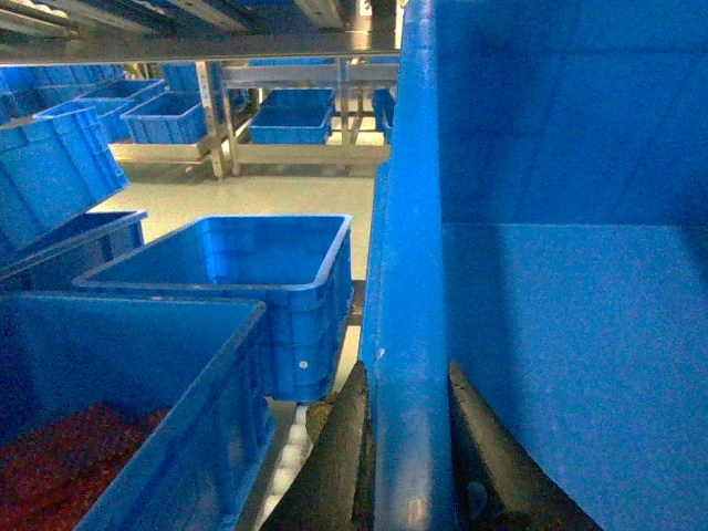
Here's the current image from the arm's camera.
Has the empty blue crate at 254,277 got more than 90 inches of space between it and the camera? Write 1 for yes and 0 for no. 0
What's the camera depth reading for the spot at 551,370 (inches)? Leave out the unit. 10.3
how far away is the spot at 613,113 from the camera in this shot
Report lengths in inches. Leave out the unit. 9.5
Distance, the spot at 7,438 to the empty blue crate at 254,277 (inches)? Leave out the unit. 20.4
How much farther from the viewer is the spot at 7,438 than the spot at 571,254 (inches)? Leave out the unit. 8.9
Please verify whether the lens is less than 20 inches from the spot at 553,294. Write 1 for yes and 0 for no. 1
